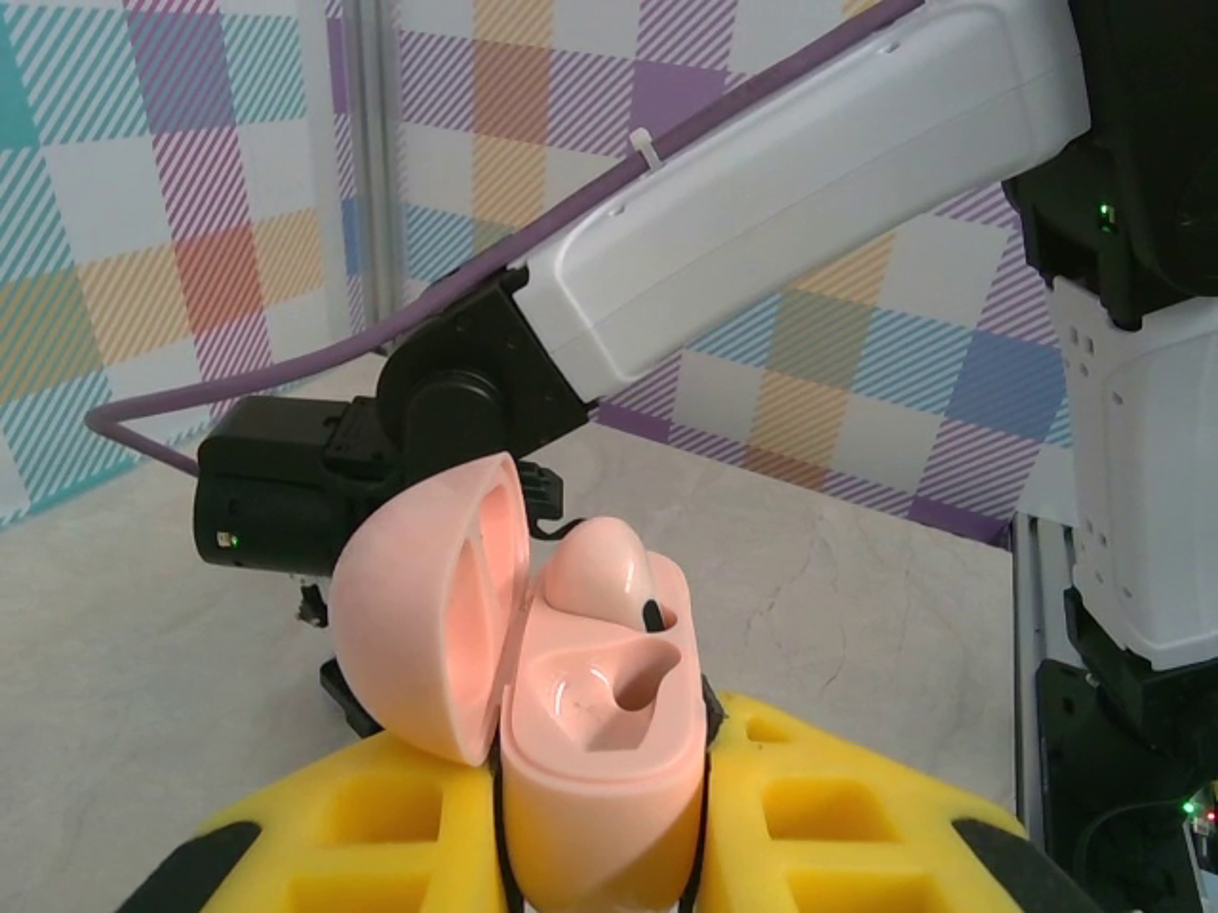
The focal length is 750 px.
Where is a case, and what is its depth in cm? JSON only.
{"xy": [594, 771], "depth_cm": 6.4}
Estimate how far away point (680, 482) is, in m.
0.703
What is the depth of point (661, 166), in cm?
24.1
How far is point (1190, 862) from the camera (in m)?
0.401
